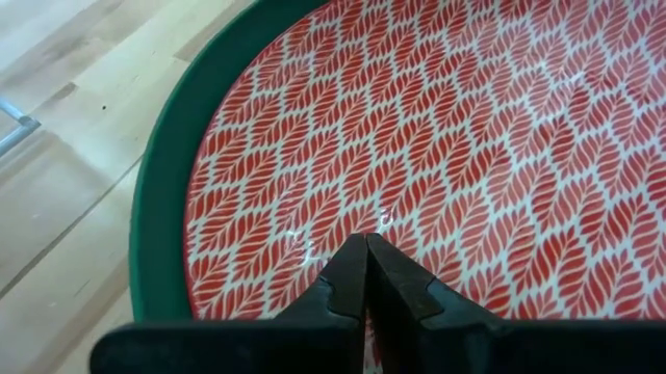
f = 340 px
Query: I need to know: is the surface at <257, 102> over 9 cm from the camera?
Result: yes
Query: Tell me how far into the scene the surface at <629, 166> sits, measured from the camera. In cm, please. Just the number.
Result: 11.1
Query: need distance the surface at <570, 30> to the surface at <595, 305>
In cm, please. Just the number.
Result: 11.0
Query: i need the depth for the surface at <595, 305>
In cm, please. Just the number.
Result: 9.6
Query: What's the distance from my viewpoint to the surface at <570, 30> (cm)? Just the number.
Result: 13.7
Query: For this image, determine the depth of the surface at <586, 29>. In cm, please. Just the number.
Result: 13.6
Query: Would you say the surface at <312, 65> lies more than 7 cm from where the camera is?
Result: yes
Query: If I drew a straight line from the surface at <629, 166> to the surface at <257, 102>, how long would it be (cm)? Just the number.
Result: 13.8
